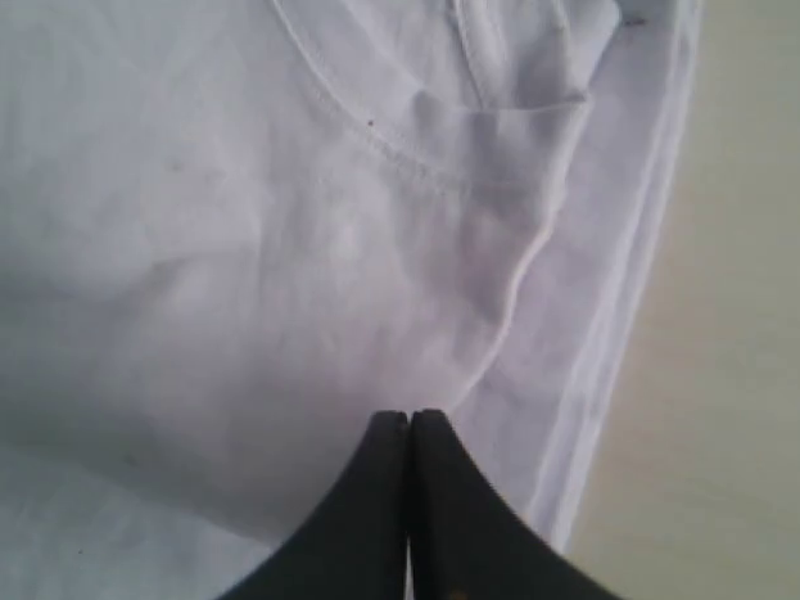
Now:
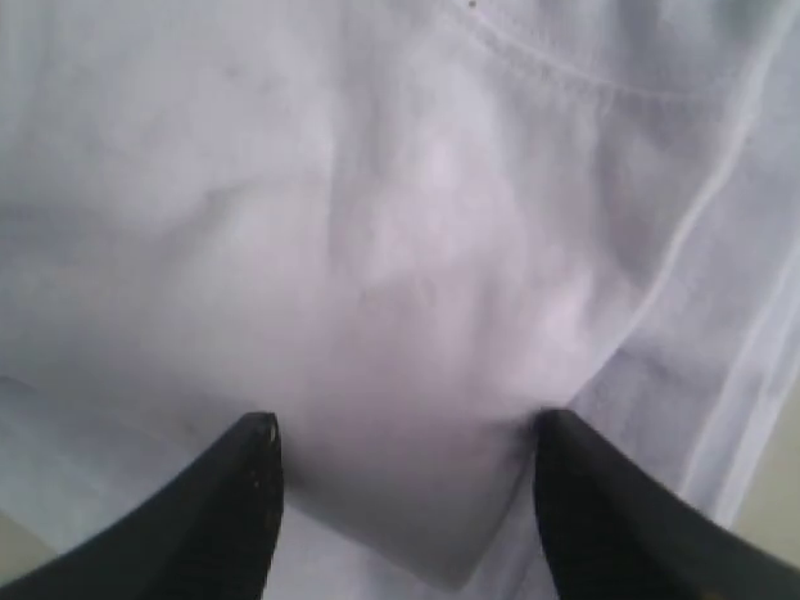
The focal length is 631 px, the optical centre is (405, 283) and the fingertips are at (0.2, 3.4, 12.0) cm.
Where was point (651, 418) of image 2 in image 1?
[511, 439]
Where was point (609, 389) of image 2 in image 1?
[479, 417]
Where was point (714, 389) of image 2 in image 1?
[552, 412]
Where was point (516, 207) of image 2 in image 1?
[404, 271]
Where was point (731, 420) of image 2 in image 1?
[566, 438]
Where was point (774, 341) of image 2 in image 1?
[591, 374]
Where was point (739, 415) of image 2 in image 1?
[571, 435]
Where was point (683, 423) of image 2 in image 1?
[533, 441]
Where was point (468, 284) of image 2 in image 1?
[365, 332]
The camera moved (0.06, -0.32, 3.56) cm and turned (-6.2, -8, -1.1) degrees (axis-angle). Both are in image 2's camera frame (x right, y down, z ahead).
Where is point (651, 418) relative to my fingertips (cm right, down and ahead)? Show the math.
Same point in image 1: (511, 439)
Lens distortion: small
Corrected for the turn = (511, 439) rotated by (6.2, 8, 1.1) degrees = (599, 375)
Parallax in x = 599 - 651 = -52 px
Pixels from centre = 599 - 405 = 194 px
Depth = (focal length · move right - pixels from centre · move ahead) / parallax = (631 · 0.06 - 194 · 3.56) / (-52) = (37.86 - 690.64) / (-52) = -652.78 / (-52) = 12.6 cm
Right of the camera = (x - centre x) · depth / focal length = (651 - 405) · 12.6 / 631 = 4.9 cm
Down from the camera = (y - centre y) · depth / focal length = (418 - 283) · 12.6 / 631 = 2.7 cm
From the fingertips = (right, down, depth) - fingertips = (4.9, 2.7, 12.6) - (0.2, 3.4, 12.0) = (4.7, -0.7, 0.6) cm
Is that point where the fingertips would close? maybe
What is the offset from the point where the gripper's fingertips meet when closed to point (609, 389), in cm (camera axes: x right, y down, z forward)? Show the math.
Same point in image 1: (479, 417)
Lens distortion: small
Corrected for the turn = (479, 417) rotated by (6.2, 8, 1.1) degrees = (566, 352)
Parallax in x = 566 - 609 = -43 px
Pixels from centre = 566 - 405 = 161 px
Depth = (focal length · move right - pixels from centre · move ahead) / parallax = (631 · 0.06 - 161 · 3.56) / (-43) = (37.86 - 573.16) / (-43) = -535.3 / (-43) = 12.4 cm
Right of the camera = (x - centre x) · depth / focal length = (609 - 405) · 12.4 / 631 = 4.0 cm
Down from the camera = (y - centre y) · depth / focal length = (389 - 283) · 12.4 / 631 = 2.1 cm
From the fingertips = (right, down, depth) - fingertips = (4.0, 2.1, 12.4) - (0.2, 3.4, 12.0) = (3.8, -1.3, 0.4) cm
Is that point where the fingertips would close? maybe
